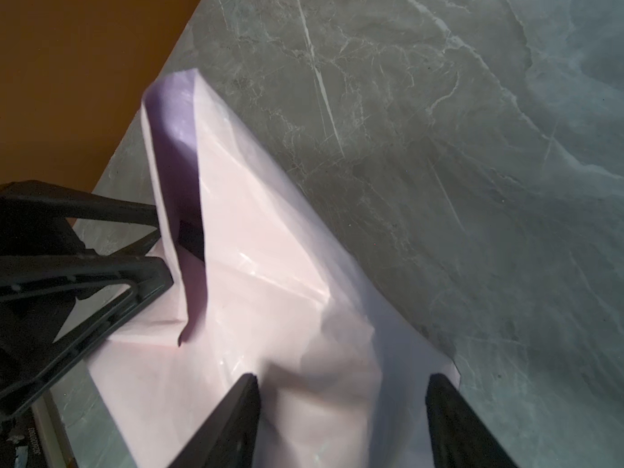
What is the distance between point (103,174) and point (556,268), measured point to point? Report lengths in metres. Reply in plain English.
Point (103,174) and point (556,268) sit about 0.673 m from each other.
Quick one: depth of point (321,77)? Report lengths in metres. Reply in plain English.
From where the picture was taken, point (321,77) is about 0.331 m away.
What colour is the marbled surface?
The marbled surface is grey with lighter veins.
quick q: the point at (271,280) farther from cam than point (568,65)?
No
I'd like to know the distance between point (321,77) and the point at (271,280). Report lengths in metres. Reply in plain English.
The actual distance between point (321,77) and the point at (271,280) is close to 0.297 m.
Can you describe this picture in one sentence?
Black gripper parts are around a pale pink, thin-walled item that looks like a bag or folded sheet, above a grey marbled surface with light veins.
